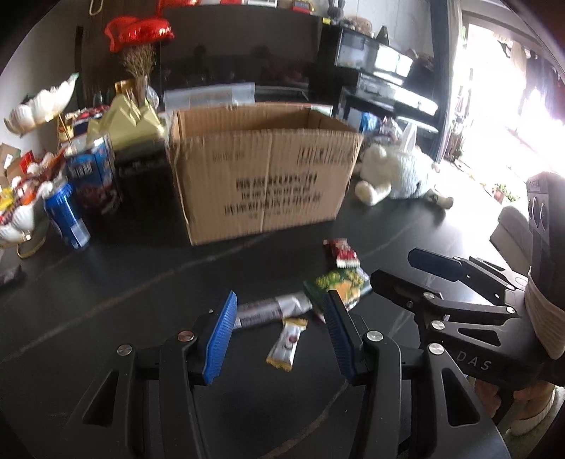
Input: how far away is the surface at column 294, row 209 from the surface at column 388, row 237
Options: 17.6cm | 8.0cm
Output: 17.6cm
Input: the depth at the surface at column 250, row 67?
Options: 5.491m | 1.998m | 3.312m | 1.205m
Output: 1.205m
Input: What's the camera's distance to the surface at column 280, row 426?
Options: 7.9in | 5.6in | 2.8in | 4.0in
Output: 5.6in
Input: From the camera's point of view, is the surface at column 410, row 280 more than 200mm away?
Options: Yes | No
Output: No
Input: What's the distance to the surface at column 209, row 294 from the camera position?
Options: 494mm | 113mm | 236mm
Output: 236mm
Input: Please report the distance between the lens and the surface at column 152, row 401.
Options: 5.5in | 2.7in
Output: 5.5in
